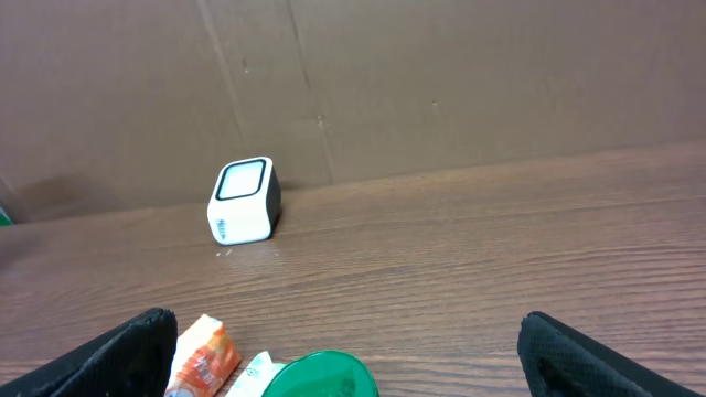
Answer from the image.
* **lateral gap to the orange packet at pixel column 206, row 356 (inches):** left: 4.6
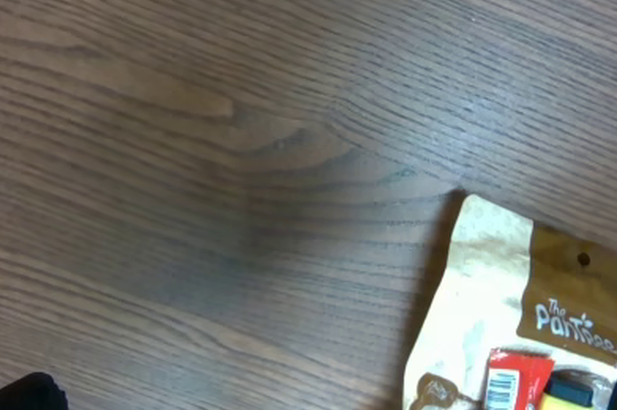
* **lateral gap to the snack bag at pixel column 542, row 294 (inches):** right: 4.4
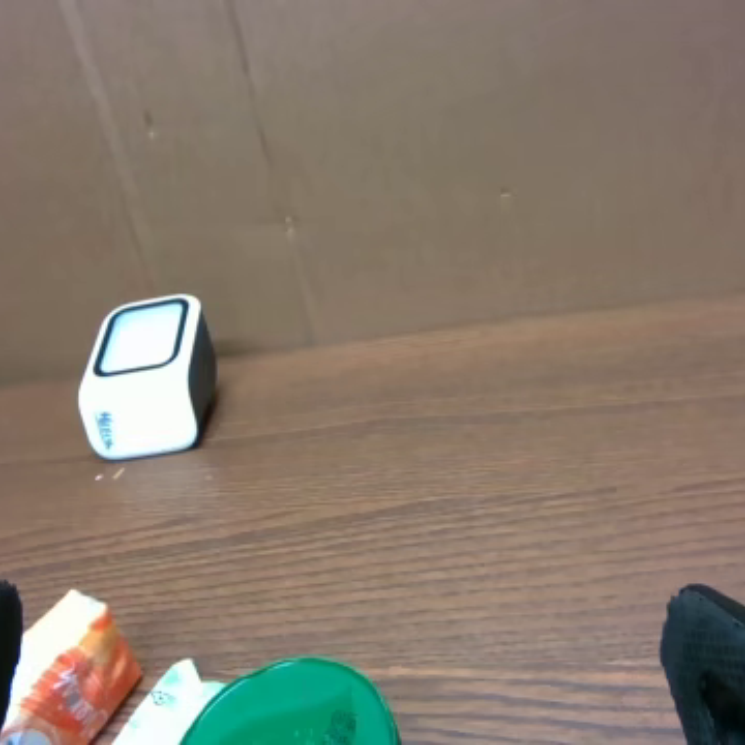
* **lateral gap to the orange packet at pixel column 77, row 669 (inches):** left: 4.6
